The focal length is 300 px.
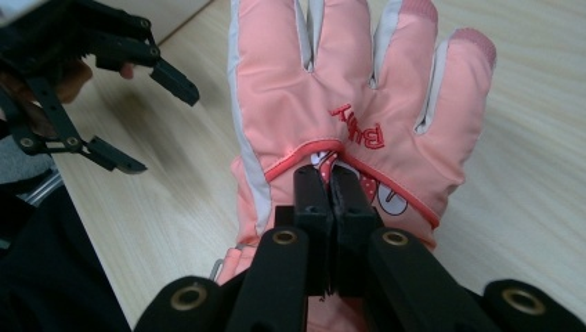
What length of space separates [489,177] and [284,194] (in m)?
0.17

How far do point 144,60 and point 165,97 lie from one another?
0.08 meters

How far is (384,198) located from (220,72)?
9.38 inches

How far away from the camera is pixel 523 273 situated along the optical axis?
6.86 inches

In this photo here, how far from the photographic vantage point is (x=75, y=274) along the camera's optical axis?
325 millimetres

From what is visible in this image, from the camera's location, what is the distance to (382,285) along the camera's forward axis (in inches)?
2.40

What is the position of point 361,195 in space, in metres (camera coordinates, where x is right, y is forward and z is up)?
(0.019, 0.083, -0.008)

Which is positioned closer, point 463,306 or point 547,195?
point 463,306

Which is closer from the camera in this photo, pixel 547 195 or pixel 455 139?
pixel 455 139

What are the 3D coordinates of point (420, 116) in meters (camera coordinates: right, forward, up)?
(0.046, 0.107, 0.017)

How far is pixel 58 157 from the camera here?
0.31 metres

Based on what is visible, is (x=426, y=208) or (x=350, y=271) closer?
(x=350, y=271)

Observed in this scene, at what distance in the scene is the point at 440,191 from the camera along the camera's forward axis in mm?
101

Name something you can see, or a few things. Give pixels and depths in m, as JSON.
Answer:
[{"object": "pink ski glove", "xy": [346, 118], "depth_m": 0.100}]

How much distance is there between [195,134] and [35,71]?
0.12 m

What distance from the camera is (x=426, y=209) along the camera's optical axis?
0.330 ft

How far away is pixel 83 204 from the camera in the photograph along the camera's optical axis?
0.28 m

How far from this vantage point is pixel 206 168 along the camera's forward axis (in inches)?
10.08
